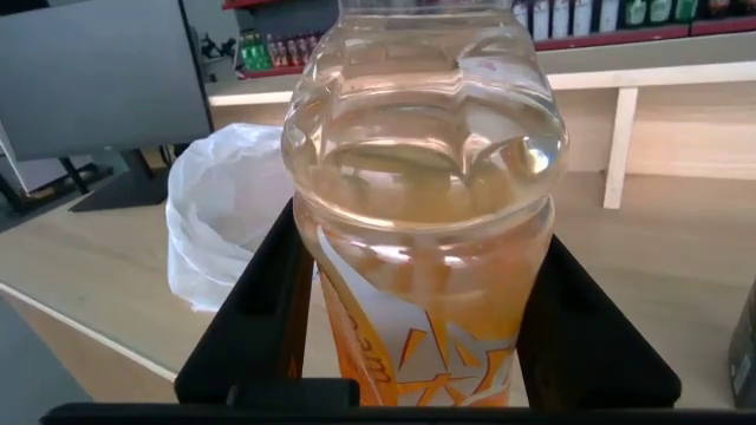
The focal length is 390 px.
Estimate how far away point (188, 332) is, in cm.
44.6
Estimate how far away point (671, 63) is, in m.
0.408
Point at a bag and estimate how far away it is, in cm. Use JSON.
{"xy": [229, 181], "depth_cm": 63.0}
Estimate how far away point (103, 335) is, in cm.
46.6
